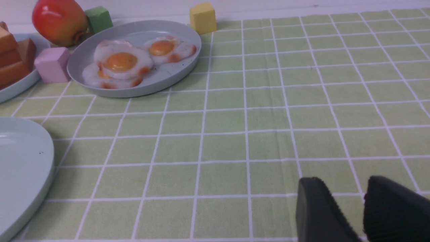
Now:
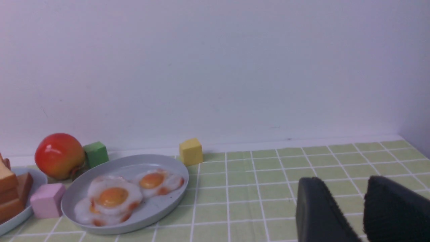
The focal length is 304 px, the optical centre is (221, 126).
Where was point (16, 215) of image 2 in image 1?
[23, 78]
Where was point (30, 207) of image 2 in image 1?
[36, 71]
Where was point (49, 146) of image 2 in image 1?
[46, 7]
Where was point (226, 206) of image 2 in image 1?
[242, 74]
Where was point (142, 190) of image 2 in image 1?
[152, 56]
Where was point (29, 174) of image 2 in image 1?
[30, 40]
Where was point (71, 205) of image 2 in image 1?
[78, 70]
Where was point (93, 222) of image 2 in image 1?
[103, 86]
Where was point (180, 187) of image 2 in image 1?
[193, 55]
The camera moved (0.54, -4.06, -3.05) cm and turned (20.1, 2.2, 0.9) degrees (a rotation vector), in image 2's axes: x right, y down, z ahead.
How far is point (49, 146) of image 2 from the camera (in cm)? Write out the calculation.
Same point in image 1: (46, 7)
Lens distortion: small
With the camera's turn undone = (46, 7) rotated by (-20.1, -2.2, -0.9) degrees = (42, 121)
Parallax in y = 121 - 146 = -25 px
Pixels from centre = 121 - 126 = -5 px
Depth = (focal length * move down - pixels from centre * move ahead) / parallax = (304 * (-4.06) - (-5) * (-3.05)) / (-25) = (-1234.24 - 15.25) / (-25) = -1249.49 / (-25) = 50.0 cm
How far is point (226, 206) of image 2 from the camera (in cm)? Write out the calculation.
Same point in image 1: (242, 74)
Lens distortion: small
With the camera's turn undone = (242, 74) rotated by (-20.1, -2.2, -0.9) degrees = (230, 182)
Parallax in y = 182 - 206 = -24 px
Pixels from centre = 182 - 126 = 56 px
Depth = (focal length * move down - pixels from centre * move ahead) / parallax = (304 * (-4.06) - 56 * (-3.05)) / (-24) = (-1234.24 - (-170.8)) / (-24) = -1063.44 / (-24) = 44.3 cm
